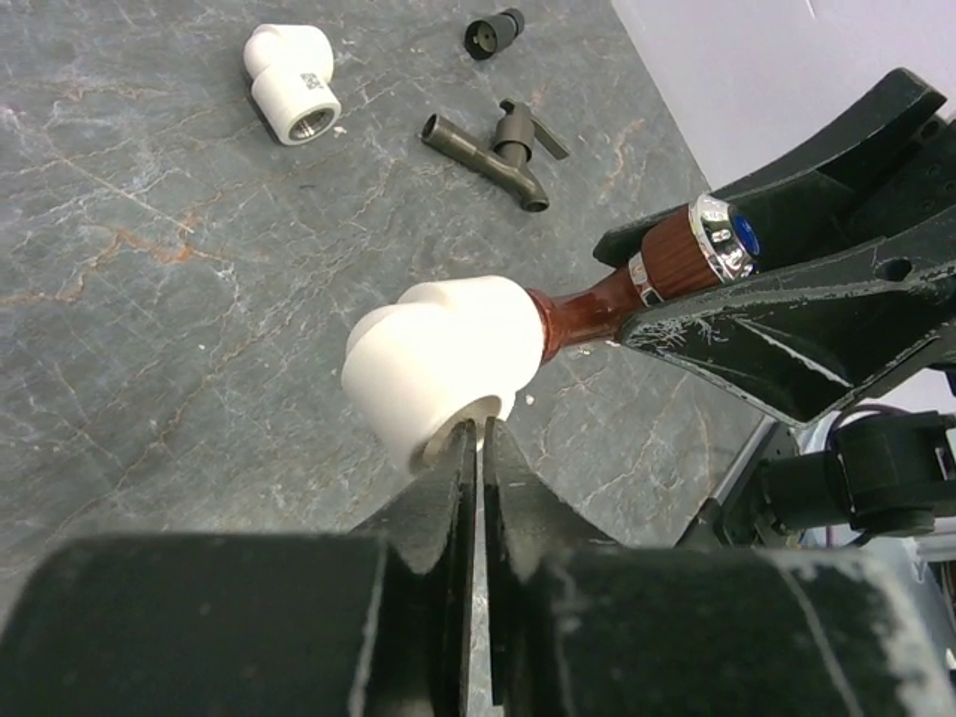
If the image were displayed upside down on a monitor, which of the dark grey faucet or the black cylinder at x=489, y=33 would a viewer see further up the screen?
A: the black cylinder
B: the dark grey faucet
B: the dark grey faucet
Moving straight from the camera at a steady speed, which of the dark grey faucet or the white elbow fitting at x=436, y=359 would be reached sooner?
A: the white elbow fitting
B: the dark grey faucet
A: the white elbow fitting
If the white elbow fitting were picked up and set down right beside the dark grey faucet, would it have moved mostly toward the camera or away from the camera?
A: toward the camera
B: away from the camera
B: away from the camera
